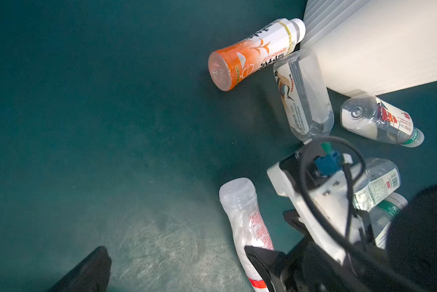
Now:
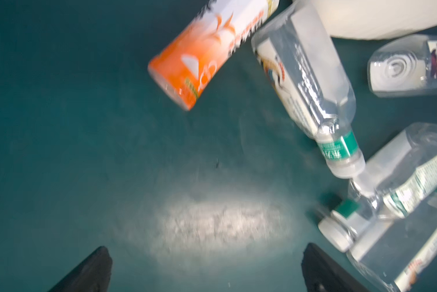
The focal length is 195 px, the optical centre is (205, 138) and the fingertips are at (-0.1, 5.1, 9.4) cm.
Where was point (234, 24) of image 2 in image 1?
[269, 47]
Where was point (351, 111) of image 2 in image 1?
[330, 126]
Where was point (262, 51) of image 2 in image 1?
[280, 71]
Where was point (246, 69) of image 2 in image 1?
[265, 88]
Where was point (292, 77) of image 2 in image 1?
[298, 91]
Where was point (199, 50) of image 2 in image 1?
[247, 53]
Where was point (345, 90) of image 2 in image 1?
[327, 112]
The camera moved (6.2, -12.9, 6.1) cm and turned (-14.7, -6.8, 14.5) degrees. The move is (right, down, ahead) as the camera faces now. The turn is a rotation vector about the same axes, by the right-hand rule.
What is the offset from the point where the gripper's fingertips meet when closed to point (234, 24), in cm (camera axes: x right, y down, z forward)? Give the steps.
In image 1: (269, 47)
Lens distortion: small
Corrected for the turn = (269, 47) rotated by (14.7, 6.8, -14.5) degrees = (272, -51)
Shift in y = -51 - 24 = -75 px
Pixels from centre = -51 - 138 = -189 px
Depth = (focal length × move down - pixels from centre × move ahead) / shift = (195 × (-12.9) - (-189) × 6.1) / (-75) = (-2515.5 - (-1152.9)) / (-75) = -1362.6 / (-75) = 18.2 cm
Right of the camera ≈ 2.7 cm
Down from the camera ≈ -9.9 cm
Offset = (right, down, depth) - fingertips = (2.7, -9.9, 18.2) - (-0.1, 5.1, 9.4) = (2.8, -15.0, 8.8) cm
Between the fingers? no
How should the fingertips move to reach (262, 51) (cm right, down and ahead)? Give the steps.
In image 1: (280, 71)
Lens distortion: small
Corrected for the turn = (280, 71) rotated by (14.7, 6.8, -14.5) degrees = (291, -22)
Shift in y = -22 - 51 = -73 px
Pixels from centre = -22 - 138 = -160 px
Depth = (focal length × move down - pixels from centre × move ahead) / shift = (195 × (-12.9) - (-160) × 6.1) / (-73) = (-2515.5 - (-976)) / (-73) = -1539.5 / (-73) = 21.1 cm
Right of the camera ≈ 6.1 cm
Down from the camera ≈ -8.7 cm
Offset = (right, down, depth) - fingertips = (6.1, -8.7, 21.1) - (-0.1, 5.1, 9.4) = (6.2, -13.8, 11.7) cm
Between the fingers? no
